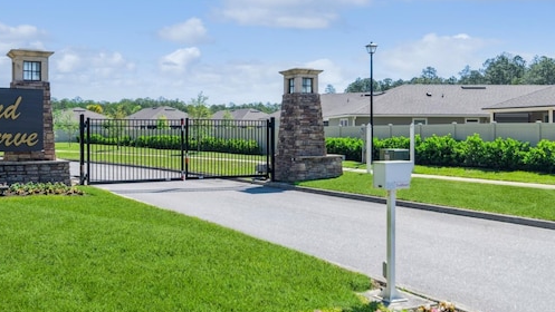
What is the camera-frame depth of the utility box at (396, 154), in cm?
610.9
